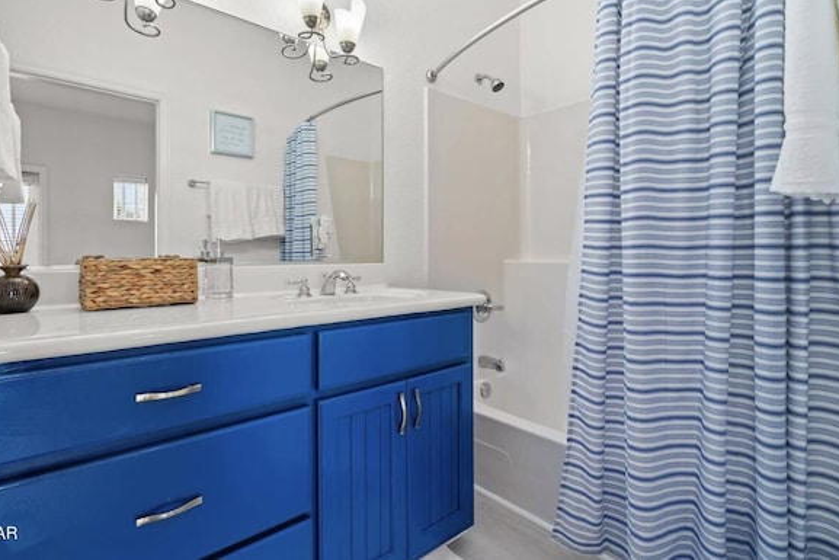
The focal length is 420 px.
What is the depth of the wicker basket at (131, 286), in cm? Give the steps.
Endpoints: (78, 283), (199, 283)
Actual size ≈ 31.7 cm
Apparent size = 199 − 78 = 121 px
Depth = focal length × actual size ÷ apparent size = 420 × 31.7 ÷ 121 = 110.0 cm
